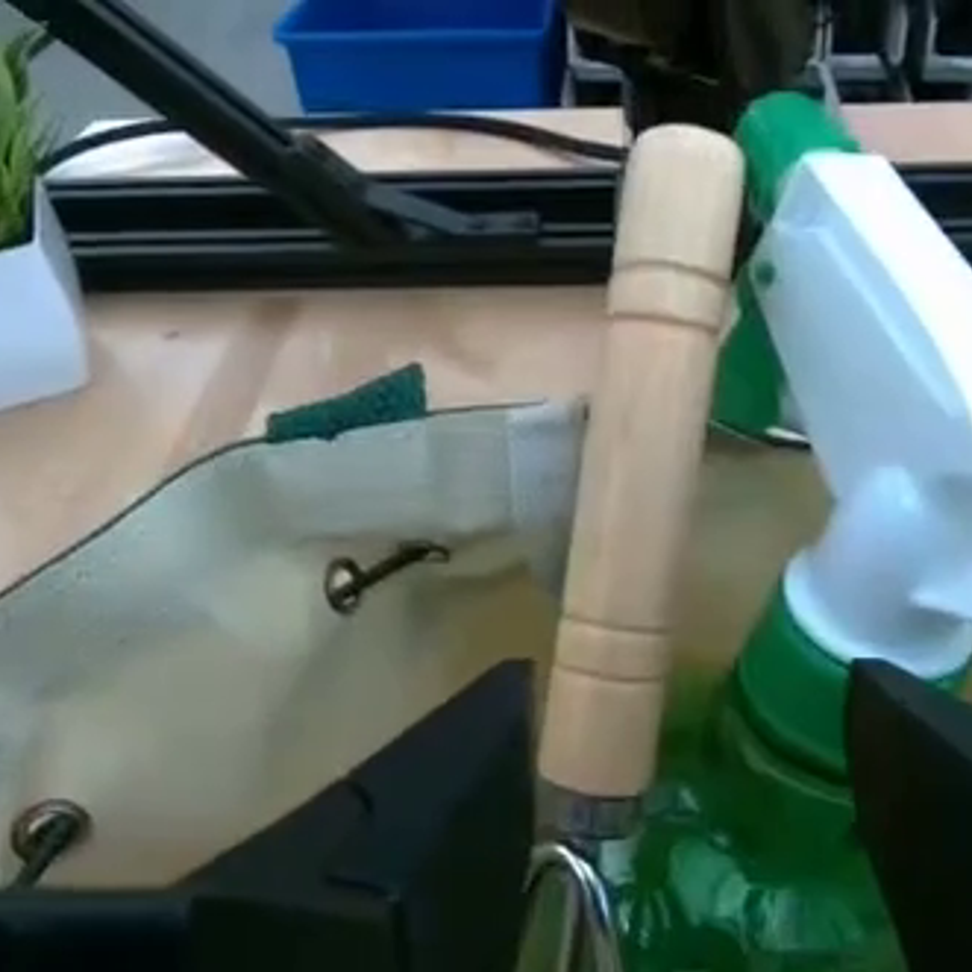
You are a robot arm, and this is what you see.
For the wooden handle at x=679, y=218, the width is 16 mm.
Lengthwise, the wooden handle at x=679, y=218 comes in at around 95 mm.
